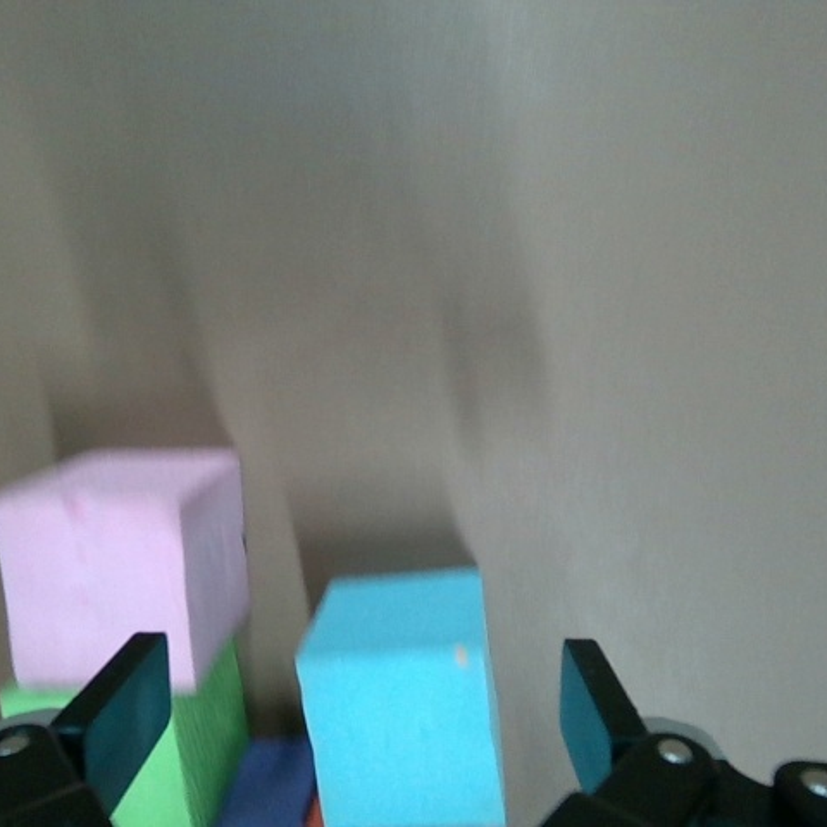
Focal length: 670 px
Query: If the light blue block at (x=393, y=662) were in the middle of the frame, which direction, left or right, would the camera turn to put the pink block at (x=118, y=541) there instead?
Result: left
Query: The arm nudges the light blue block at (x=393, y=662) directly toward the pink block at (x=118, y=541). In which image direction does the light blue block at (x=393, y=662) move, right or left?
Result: left
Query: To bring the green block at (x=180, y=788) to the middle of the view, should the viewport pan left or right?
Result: left
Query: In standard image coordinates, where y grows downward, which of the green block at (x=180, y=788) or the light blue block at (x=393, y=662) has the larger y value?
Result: the green block
